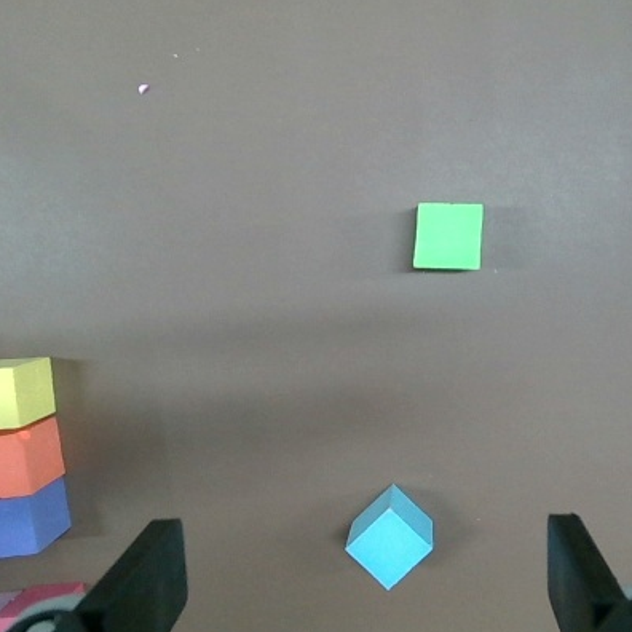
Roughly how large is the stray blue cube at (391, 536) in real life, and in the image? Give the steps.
Actual span ≈ 8.1 cm
Edges: (362, 566), (421, 507)
Span in the image = sqrt((421 - 362)^2 + (566 - 507)^2) = 83 px
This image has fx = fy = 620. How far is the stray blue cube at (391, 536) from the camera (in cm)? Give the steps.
Depth = focal length * actual span / span in the image = 620 * 8.1 / 83 = 60.5 cm
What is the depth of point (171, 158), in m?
0.614
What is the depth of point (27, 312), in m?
0.633
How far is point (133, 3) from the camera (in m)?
0.601
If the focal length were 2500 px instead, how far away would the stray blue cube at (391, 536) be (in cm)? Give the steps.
Depth = focal length * actual span / span in the image = 2500 * 8.1 / 83 = 244.0 cm
